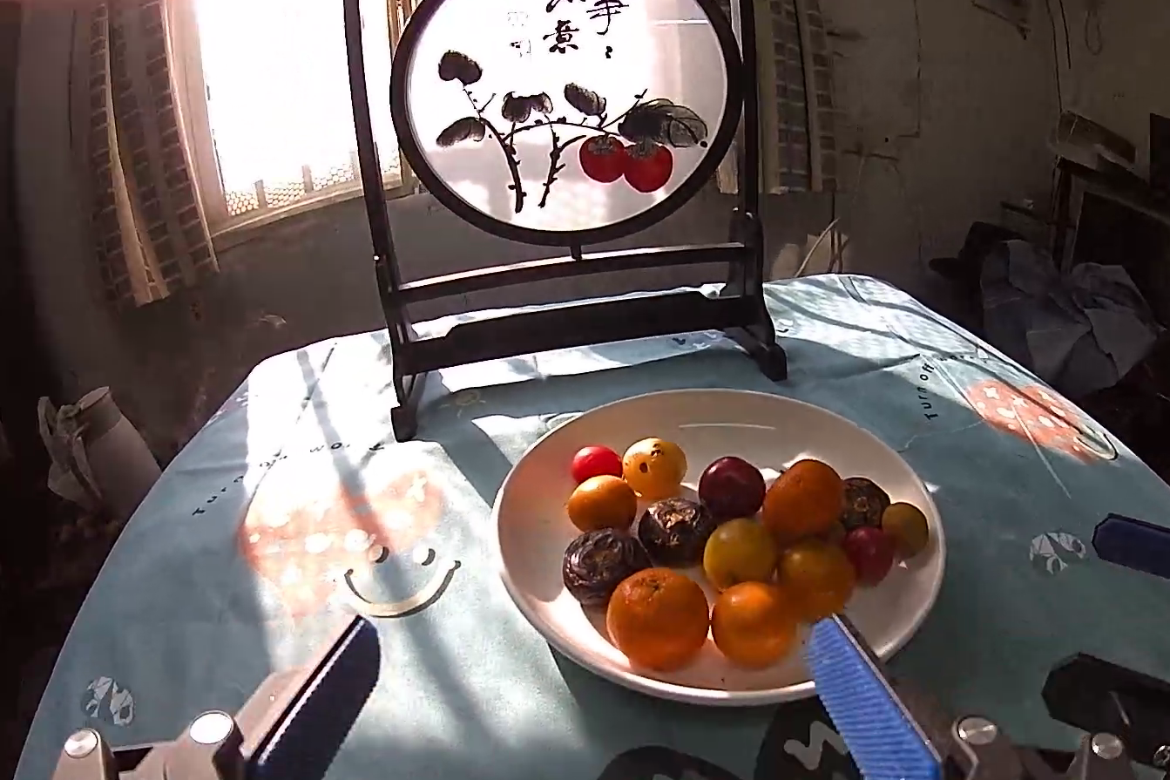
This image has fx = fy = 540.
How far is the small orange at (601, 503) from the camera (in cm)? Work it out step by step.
Real span ≈ 4.0 cm
Endpoints: (566, 504), (637, 503)
Span in pixels = √((637 - 566)² + (504 - 503)²) = 71 px
Distance = focal length × real span / span in pixels = 540 × 4.0 / 71 = 30.4 cm
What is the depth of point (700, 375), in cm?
49.2
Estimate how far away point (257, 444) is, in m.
0.430
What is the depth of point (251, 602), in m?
0.276
